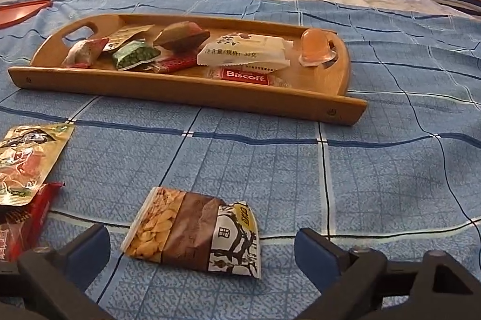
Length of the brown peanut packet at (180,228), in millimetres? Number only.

70

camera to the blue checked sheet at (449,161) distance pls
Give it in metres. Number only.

0.236

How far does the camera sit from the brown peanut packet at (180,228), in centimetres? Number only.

17.8

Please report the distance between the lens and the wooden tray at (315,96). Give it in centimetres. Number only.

28.7

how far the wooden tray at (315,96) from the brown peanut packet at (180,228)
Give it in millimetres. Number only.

175

